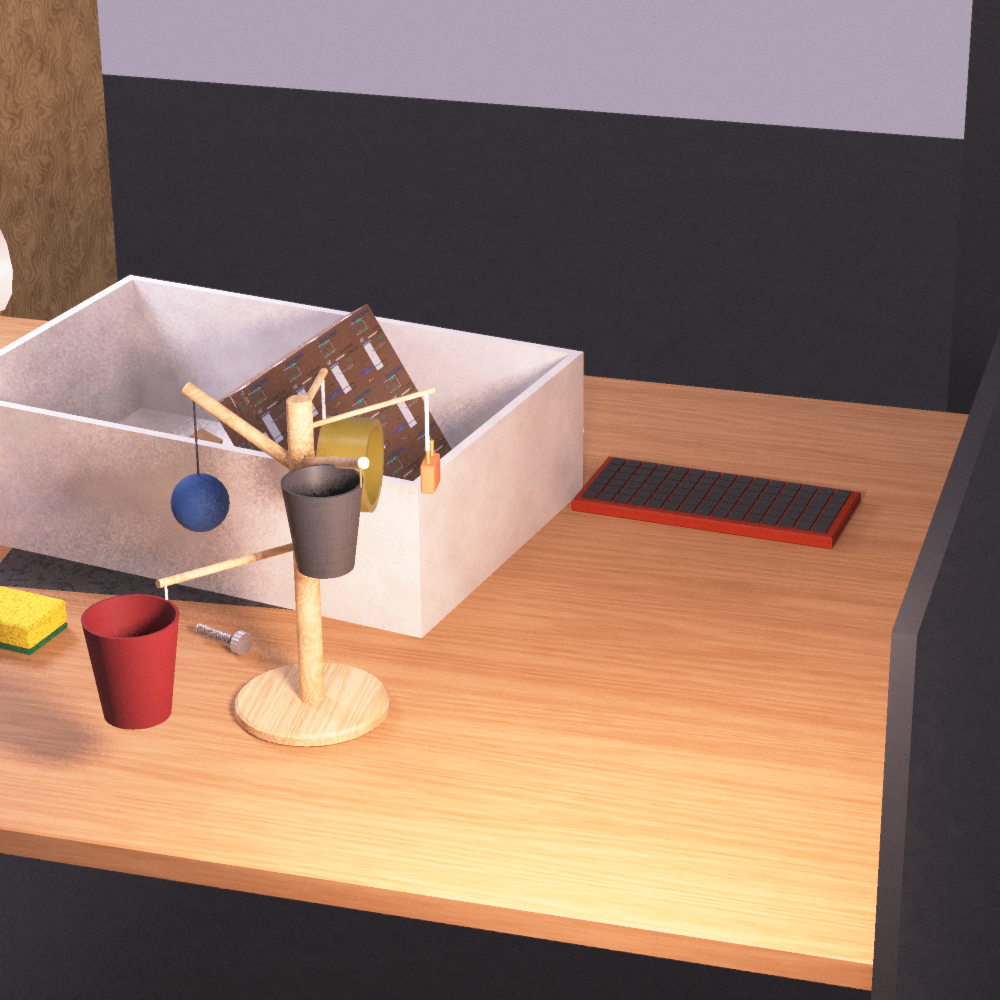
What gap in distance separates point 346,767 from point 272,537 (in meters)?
0.356

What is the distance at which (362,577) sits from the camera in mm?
2815

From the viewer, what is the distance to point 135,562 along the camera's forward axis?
294.4 centimetres

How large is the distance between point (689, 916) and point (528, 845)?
17.9cm

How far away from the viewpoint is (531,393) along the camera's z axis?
2.958 m

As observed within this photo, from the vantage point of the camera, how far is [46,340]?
3.151m

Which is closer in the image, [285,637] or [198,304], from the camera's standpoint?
[285,637]

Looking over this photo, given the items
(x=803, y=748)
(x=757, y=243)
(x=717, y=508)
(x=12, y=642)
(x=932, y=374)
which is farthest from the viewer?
(x=757, y=243)

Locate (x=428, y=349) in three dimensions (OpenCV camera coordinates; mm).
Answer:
(-82, -172, 3143)

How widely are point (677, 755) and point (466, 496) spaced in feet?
1.346

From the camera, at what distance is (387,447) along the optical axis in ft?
10.043

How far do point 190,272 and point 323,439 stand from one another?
3.801 metres

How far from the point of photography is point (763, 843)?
244.8 centimetres

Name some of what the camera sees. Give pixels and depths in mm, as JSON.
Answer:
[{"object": "bolt", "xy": [235, 640], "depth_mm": 2770}, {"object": "plug", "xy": [430, 471], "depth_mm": 2580}]

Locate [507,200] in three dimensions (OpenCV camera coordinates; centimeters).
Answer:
(1.9, -74.2, 679.8)

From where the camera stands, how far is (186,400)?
332.8 centimetres

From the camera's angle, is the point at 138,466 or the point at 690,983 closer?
the point at 138,466

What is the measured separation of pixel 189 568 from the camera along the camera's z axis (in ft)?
9.560
